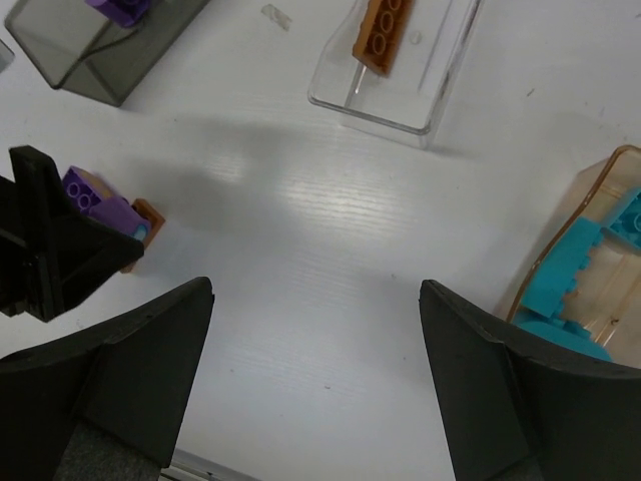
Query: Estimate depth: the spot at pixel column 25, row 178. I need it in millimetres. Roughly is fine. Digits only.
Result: 195
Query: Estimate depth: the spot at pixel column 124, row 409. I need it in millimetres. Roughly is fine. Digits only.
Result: 89
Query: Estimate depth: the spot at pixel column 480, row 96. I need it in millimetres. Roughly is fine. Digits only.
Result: 279
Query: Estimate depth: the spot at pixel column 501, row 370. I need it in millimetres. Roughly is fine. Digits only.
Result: 78
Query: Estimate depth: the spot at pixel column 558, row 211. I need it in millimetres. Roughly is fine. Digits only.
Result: 267
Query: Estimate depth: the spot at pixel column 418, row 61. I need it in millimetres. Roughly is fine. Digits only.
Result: 289
